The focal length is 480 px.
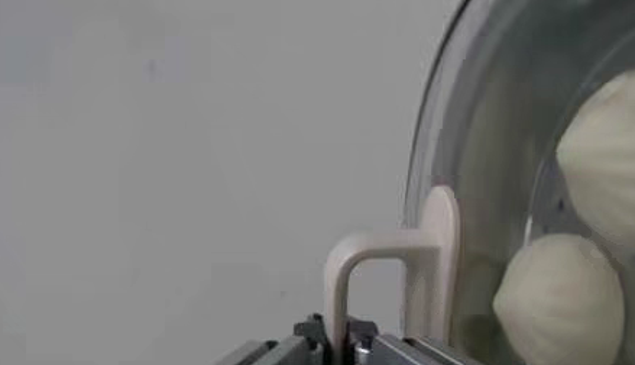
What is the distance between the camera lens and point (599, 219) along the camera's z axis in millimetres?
200

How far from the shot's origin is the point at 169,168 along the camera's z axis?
0.474 meters

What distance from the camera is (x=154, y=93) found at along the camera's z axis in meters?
0.469

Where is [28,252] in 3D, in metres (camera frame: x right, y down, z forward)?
(-0.294, 0.071, 0.469)

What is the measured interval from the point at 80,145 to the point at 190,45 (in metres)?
0.147

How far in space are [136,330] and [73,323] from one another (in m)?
0.066

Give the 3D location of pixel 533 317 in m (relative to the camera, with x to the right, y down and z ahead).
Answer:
(0.112, 0.070, 0.243)

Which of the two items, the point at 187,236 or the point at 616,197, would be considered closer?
the point at 616,197

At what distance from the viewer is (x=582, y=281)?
0.234 m

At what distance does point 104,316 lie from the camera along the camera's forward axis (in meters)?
0.477

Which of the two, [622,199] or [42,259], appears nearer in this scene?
[622,199]

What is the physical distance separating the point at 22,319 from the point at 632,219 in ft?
1.737

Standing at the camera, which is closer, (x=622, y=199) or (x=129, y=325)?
(x=622, y=199)

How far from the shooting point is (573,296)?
0.233 meters

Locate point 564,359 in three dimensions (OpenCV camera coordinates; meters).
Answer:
(0.126, 0.090, 0.237)

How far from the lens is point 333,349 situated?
206 millimetres

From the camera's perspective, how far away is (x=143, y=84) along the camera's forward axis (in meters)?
0.468

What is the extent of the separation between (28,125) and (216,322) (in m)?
0.270

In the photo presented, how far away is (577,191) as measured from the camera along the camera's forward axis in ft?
0.717

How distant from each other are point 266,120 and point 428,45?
17.9 centimetres

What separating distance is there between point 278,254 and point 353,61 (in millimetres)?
209
